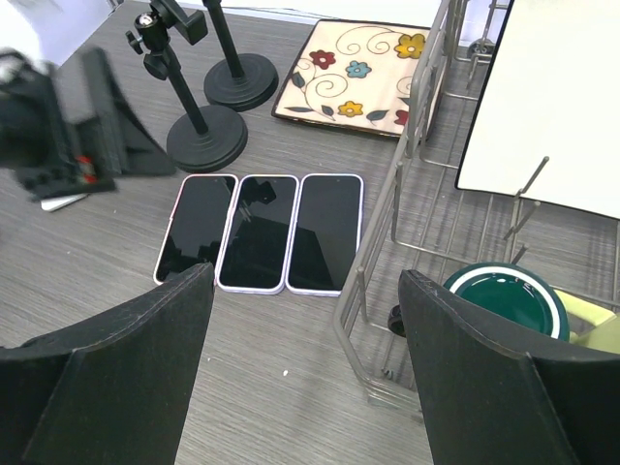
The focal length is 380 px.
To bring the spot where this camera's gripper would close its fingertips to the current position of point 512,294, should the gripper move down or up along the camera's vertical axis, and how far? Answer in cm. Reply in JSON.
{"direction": "down", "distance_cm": 2.4}

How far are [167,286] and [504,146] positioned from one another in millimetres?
324

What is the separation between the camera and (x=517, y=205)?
379 millimetres

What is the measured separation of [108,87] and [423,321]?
294 mm

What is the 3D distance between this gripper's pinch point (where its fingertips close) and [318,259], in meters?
0.258

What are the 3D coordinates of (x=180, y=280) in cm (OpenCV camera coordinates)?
(-4.3, 1.6, 12.3)

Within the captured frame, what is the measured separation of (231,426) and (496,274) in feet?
0.877

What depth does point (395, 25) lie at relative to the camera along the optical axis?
563mm

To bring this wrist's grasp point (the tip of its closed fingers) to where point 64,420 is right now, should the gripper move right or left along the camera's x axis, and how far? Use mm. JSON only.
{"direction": "left", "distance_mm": 39}

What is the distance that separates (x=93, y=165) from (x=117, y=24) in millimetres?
546

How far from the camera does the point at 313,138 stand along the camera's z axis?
50.1cm

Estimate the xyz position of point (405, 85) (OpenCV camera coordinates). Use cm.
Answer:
(12.7, -19.8, 51.0)

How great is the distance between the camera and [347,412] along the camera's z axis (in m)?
0.342

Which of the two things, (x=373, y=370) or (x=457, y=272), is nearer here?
(x=457, y=272)

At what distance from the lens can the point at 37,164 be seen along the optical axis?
0.957 feet

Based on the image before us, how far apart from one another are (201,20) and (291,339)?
0.328 m

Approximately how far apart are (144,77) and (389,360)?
1.850ft

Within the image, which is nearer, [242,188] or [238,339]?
[238,339]

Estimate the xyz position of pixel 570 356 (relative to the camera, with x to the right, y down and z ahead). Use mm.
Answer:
(43, 21, 62)

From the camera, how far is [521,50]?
274mm

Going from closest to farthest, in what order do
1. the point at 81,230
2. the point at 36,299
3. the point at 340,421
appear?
the point at 340,421 < the point at 36,299 < the point at 81,230

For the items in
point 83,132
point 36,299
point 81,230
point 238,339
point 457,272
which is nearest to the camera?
point 457,272

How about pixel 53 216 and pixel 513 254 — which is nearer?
pixel 513 254

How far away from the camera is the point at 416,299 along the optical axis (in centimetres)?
12.6

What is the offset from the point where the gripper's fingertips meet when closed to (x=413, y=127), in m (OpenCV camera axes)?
(0.079, -0.096, 0.133)

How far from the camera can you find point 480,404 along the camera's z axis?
7.8cm

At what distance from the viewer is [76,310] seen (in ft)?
1.395
